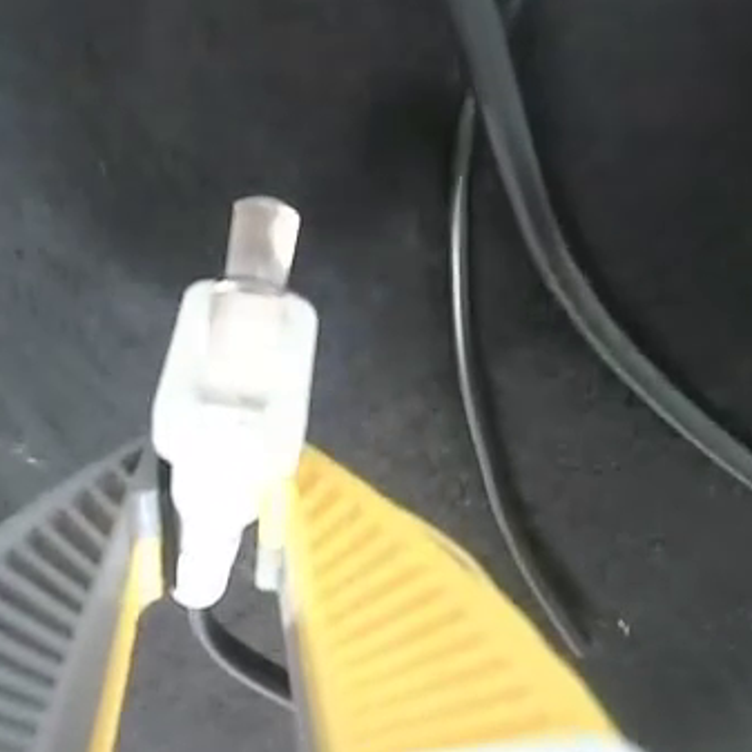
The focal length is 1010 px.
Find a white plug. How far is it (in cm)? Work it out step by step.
Location: (235, 384)
Opposite edges: (157, 393), (305, 414)
Span in the image = √((305 - 157)² + (414 - 393)²) = 149 px
True span ≈ 1.6 cm
Distance from the camera = focal length × true span / span in the image = 1010 × 1.6 / 149 = 10.8 cm
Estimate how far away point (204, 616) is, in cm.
16.9
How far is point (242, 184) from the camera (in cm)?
12.2
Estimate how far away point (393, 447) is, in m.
0.149
